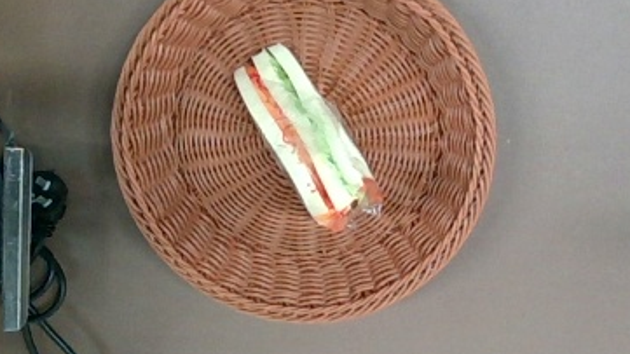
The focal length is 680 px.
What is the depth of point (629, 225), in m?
0.587
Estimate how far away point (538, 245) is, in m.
0.595
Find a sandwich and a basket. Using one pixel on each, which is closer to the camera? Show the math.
Sandwich: at (294, 115), depth ≈ 48.5 cm
Basket: at (212, 201), depth ≈ 58.0 cm
Compare the depths: 48.5 < 58.0
Closer: sandwich
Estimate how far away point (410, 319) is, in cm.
61.9
